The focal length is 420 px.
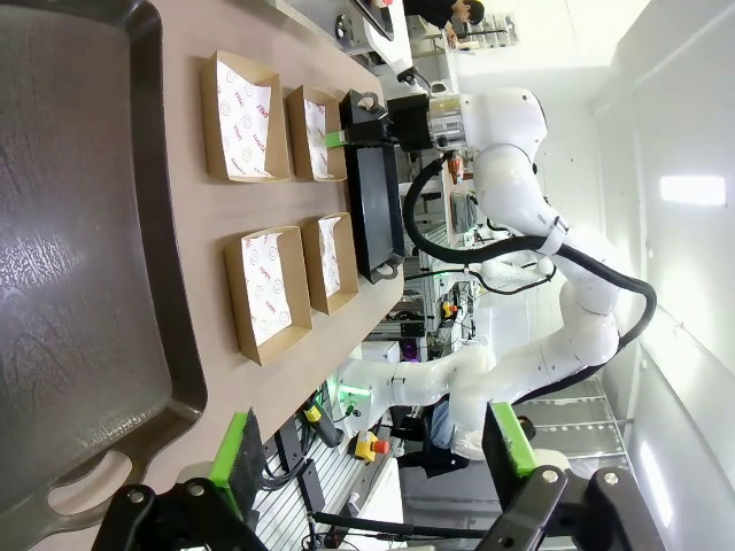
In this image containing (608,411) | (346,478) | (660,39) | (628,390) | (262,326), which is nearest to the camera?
(262,326)

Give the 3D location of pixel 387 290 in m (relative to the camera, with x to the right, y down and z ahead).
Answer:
(0.049, 0.023, 0.973)

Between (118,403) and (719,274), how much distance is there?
330.3 cm

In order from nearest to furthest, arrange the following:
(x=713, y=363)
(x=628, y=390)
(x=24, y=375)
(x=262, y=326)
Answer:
(x=24, y=375)
(x=262, y=326)
(x=713, y=363)
(x=628, y=390)

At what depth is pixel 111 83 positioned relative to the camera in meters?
0.275

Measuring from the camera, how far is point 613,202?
3.796m

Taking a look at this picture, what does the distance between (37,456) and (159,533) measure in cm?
22.0

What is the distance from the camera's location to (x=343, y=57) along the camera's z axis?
2.549 feet

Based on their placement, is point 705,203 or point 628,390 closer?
point 705,203

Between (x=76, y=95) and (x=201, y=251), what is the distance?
0.201m

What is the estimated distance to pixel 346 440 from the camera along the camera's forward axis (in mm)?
1054

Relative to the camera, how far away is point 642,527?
0.067 m

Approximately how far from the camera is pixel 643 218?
3433 millimetres

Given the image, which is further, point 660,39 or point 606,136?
point 606,136

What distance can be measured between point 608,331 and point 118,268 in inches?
29.23

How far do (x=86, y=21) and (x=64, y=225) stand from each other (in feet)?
0.573

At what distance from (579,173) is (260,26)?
4.287 metres

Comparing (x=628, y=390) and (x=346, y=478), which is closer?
(x=346, y=478)

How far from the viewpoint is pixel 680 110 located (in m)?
2.469

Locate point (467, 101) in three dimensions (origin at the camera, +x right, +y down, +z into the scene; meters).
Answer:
(0.152, -0.270, 0.572)

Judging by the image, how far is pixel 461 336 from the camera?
9.419 feet

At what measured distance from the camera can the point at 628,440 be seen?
3695 mm

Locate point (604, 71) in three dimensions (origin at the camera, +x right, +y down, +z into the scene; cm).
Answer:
(248.9, -219.3, 345.9)
